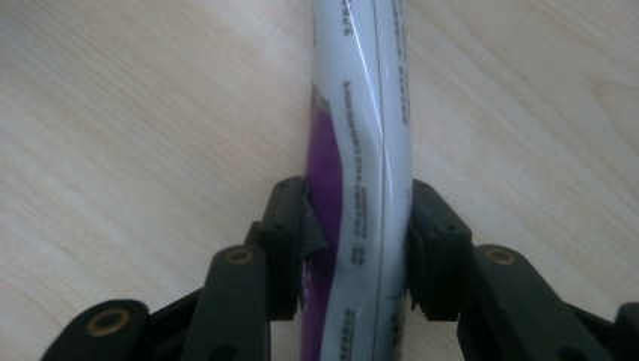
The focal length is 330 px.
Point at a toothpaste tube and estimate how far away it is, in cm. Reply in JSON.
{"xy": [357, 161], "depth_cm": 7.8}
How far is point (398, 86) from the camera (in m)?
0.08
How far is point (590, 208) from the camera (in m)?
0.12
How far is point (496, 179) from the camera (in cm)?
11.6
